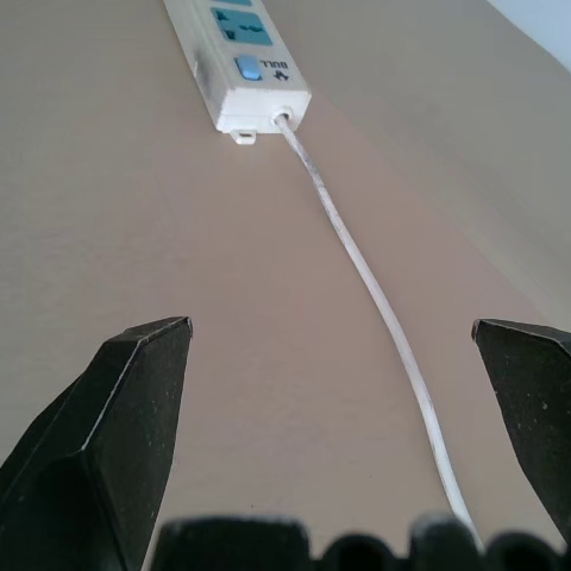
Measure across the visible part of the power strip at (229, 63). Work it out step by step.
Actual size ≈ 6.8 cm
Edges: (196, 78), (282, 41)
Apparent size = √((282 - 196)² + (78 - 41)²) = 94 px
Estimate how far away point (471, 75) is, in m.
0.548
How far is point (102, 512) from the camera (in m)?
0.062
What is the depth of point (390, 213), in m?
0.359
